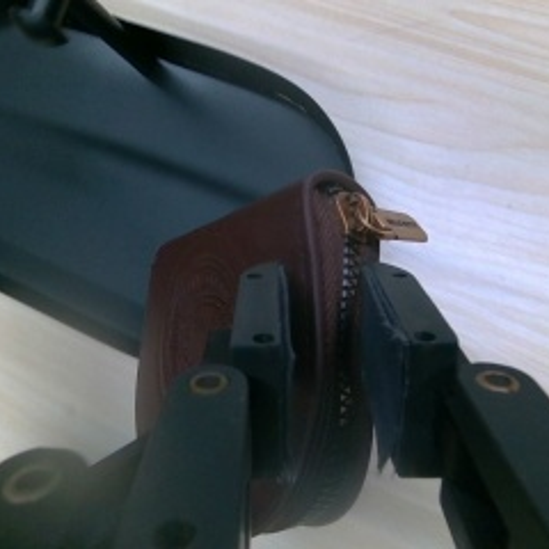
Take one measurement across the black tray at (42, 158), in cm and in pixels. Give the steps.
True size ≈ 16.2 cm
Edges: (18, 299), (147, 31)
Size in pixels = √((147 - 18)² + (299 - 31)²) = 297 px
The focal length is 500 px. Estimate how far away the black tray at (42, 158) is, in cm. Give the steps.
Distance = focal length × true size / size in pixels = 500 × 16.2 / 297 = 27.3 cm
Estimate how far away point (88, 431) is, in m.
0.270
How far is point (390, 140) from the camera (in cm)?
25.2
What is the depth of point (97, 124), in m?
0.278
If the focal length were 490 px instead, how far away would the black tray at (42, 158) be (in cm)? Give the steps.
Distance = focal length × true size / size in pixels = 490 × 16.2 / 297 = 26.7 cm
